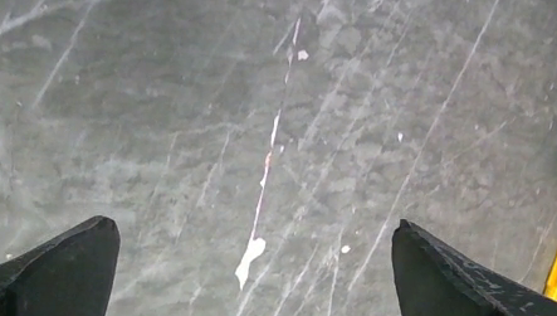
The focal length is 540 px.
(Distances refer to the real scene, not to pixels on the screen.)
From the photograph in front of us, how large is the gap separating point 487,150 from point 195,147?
292mm

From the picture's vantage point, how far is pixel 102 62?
27.2cm

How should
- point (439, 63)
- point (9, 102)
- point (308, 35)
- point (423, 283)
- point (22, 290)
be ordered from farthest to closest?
point (439, 63), point (308, 35), point (9, 102), point (423, 283), point (22, 290)

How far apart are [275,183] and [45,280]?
249 millimetres

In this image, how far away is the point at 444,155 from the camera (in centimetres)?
44.7

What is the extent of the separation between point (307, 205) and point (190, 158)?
0.312 feet

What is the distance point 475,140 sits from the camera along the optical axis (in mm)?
472

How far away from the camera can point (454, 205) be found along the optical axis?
0.466m

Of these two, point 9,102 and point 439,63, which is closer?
point 9,102

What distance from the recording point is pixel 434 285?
0.357 ft

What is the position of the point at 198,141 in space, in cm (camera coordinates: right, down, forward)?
(-4.6, -0.9, 31.0)

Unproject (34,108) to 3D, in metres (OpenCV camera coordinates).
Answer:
(-0.115, -0.023, 0.255)

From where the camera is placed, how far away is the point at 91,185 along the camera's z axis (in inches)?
10.88

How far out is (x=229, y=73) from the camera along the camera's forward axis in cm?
31.7

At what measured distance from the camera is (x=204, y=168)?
0.315 metres

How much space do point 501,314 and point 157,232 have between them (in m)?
0.243

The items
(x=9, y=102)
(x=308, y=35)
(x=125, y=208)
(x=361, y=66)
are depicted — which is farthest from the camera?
(x=361, y=66)

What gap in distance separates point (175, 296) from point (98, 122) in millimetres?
110

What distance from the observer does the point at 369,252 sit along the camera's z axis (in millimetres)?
408

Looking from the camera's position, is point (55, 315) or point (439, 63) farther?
point (439, 63)

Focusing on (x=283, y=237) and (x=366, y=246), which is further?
(x=366, y=246)

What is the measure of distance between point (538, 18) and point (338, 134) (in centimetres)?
26.8

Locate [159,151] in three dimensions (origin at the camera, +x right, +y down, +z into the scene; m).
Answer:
(-0.065, -0.003, 0.296)
